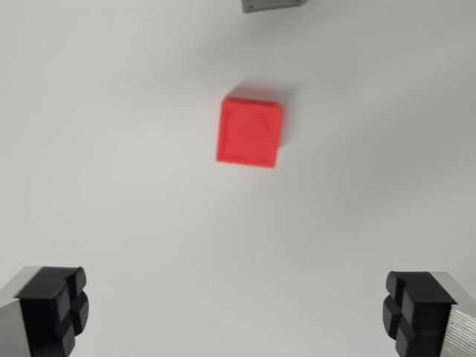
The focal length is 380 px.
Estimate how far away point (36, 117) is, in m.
0.38
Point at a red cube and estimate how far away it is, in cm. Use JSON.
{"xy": [250, 126], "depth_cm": 32.8}
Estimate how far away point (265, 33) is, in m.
0.35
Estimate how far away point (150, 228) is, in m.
0.42
